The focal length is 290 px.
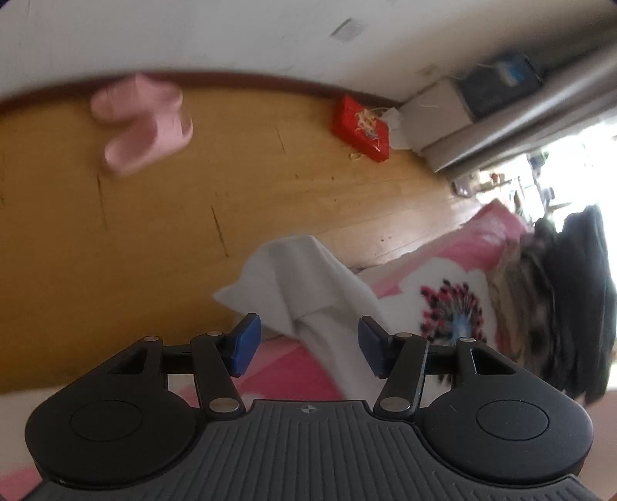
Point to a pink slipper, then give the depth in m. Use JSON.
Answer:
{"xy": [145, 123], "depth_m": 0.498}

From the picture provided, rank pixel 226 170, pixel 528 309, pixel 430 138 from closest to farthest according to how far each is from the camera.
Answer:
pixel 528 309 < pixel 226 170 < pixel 430 138

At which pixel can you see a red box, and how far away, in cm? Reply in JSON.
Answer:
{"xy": [363, 129], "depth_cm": 95.9}

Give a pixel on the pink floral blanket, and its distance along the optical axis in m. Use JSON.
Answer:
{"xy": [444, 270], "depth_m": 0.309}

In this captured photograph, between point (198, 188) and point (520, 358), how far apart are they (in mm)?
690

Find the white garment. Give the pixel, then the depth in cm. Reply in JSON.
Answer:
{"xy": [305, 278], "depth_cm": 20.3}

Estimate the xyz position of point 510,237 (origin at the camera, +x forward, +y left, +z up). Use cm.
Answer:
(44.5, -37.0, 2.9)

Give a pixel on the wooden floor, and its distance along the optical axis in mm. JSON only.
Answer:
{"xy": [154, 239], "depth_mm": 528}

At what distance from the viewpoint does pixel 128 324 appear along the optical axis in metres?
0.458

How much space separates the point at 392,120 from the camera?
114.1cm

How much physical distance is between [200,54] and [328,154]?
19.98 inches

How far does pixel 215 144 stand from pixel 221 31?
0.967ft

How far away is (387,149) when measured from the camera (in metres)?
1.023

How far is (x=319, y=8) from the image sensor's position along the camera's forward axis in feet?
1.741

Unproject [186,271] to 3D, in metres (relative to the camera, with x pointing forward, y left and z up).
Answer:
(0.555, 0.258, -0.039)

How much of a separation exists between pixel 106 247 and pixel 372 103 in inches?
44.71

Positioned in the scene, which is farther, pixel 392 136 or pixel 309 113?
pixel 392 136

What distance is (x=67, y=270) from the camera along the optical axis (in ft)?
1.321

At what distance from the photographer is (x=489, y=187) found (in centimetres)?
173.7

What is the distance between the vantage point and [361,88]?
100.3 centimetres

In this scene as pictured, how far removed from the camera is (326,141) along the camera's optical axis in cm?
90.4

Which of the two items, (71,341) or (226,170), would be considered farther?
(226,170)
